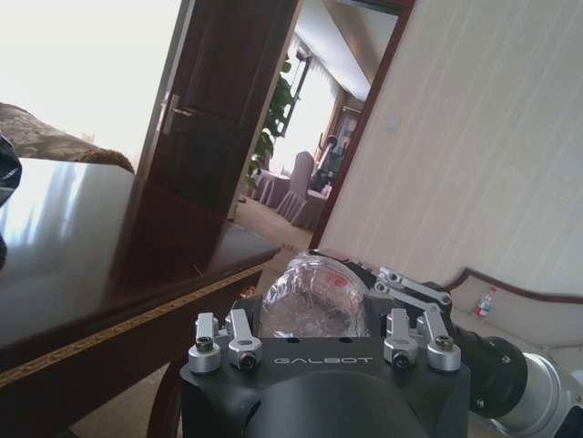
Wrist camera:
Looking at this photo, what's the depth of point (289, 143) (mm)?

approximately 4957 millimeters

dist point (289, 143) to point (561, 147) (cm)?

approximately 340.0 centimeters

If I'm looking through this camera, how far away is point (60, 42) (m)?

approximately 2.036 meters

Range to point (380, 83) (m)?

approximately 2.369 meters

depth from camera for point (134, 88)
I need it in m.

approximately 2.128 meters

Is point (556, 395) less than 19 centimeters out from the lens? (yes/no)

no

